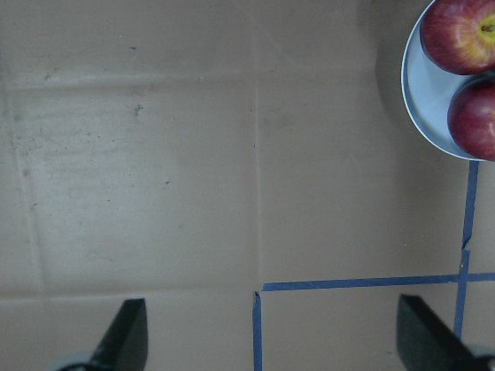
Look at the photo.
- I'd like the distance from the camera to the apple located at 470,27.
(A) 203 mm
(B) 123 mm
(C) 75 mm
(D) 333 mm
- D
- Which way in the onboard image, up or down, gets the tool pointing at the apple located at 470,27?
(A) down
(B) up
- B
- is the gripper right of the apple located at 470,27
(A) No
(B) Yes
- A
